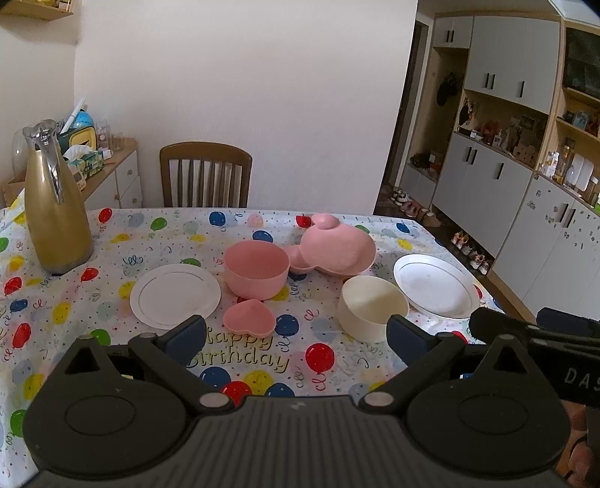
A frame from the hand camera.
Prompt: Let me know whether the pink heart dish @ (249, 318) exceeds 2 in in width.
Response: yes

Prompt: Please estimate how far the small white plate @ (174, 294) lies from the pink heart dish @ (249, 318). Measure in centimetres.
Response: about 14.2 cm

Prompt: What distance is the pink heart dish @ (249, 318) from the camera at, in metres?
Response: about 0.405 m

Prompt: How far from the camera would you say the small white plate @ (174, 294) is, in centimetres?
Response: about 43.8 cm

